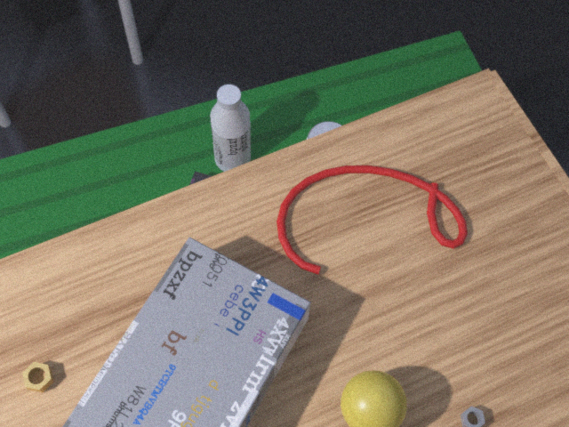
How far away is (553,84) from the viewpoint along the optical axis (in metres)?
2.16

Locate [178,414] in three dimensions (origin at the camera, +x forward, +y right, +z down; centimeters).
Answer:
(46.3, -6.1, 11.6)

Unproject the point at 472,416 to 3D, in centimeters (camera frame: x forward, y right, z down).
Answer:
(50.4, 11.8, 12.8)

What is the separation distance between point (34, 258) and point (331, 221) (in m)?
0.20

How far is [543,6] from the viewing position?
2266mm

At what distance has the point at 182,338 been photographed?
48.2 centimetres

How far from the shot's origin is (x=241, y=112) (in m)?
1.03

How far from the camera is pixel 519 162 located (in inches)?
22.92

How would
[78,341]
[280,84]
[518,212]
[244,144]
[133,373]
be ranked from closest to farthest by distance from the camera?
[133,373] < [78,341] < [518,212] < [244,144] < [280,84]

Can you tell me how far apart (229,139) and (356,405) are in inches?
25.08

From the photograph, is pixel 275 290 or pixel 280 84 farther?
pixel 280 84

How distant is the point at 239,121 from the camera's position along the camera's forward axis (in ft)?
3.40

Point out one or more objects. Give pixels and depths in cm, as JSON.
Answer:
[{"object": "ball", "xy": [373, 400], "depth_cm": 46.7}]

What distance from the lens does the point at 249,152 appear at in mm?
1128

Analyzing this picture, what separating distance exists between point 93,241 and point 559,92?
6.072 feet

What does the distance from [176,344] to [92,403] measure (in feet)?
0.19

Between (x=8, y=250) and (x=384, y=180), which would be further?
(x=8, y=250)

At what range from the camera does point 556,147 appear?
2073 mm
